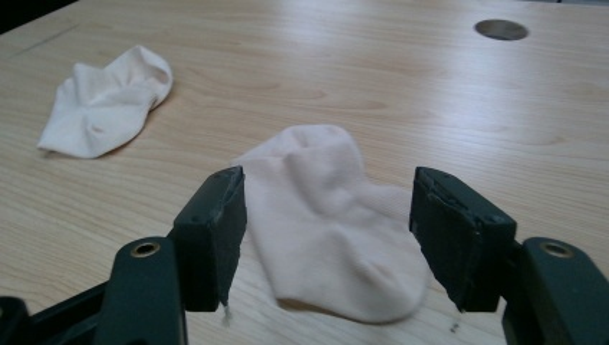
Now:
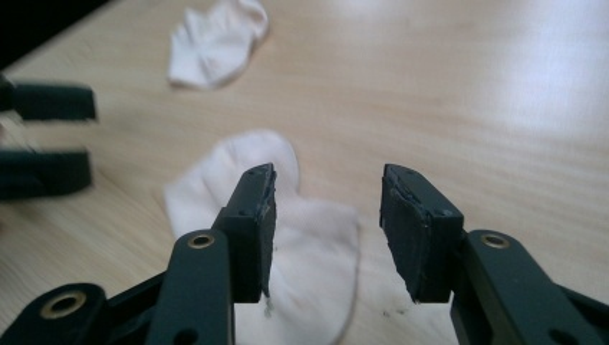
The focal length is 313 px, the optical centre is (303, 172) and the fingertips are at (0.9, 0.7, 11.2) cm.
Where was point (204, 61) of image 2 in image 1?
[88, 123]
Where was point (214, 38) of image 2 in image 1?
[108, 93]
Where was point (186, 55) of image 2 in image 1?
[68, 114]
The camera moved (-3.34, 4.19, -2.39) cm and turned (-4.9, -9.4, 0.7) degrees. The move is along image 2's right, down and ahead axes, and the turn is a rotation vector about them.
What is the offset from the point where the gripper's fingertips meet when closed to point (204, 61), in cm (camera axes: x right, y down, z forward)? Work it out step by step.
In image 1: (88, 123)
Lens distortion: small
Corrected for the turn = (88, 123) rotated by (4.9, 9.4, -0.7) degrees = (153, 103)
Disparity in x = 153 − 204 = -51 px
Pixels from centre = 153 − 303 = -150 px
Depth = (focal length × move right − pixels from centre × move ahead) / disparity = (313 × (-3.34) − (-150) × (-2.39)) / (-51) = (-1045.42 − 358.5) / (-51) = -1403.92 / (-51) = 27.5 cm
Right of the camera = (x − centre x) × depth / focal length = (204 − 303) × 27.5 / 313 = -8.7 cm
Down from the camera = (y − centre y) × depth / focal length = (61 − 172) × 27.5 / 313 = -9.8 cm
Offset = (right, down, depth) − fingertips = (-8.7, -9.8, 27.5) − (0.9, 0.7, 11.2) = (-9.6, -10.5, 16.3) cm
Between the fingers? no
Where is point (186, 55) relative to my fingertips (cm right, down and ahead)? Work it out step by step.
In image 1: (68, 114)
Lens distortion: small
Corrected for the turn = (68, 114) rotated by (4.9, 9.4, -0.7) degrees = (136, 95)
Disparity in x = 136 − 186 = -50 px
Pixels from centre = 136 − 303 = -167 px
Depth = (focal length × move right − pixels from centre × move ahead) / disparity = (313 × (-3.34) − (-167) × (-2.39)) / (-50) = (-1045.42 − 399.13) / (-50) = -1444.55 / (-50) = 28.9 cm
Right of the camera ≈ -11.0 cm
Down from the camera ≈ -10.9 cm
Offset = (right, down, depth) − fingertips = (-11.0, -10.9, 28.9) − (0.9, 0.7, 11.2) = (-11.9, -11.6, 17.7) cm
Between the fingers? no
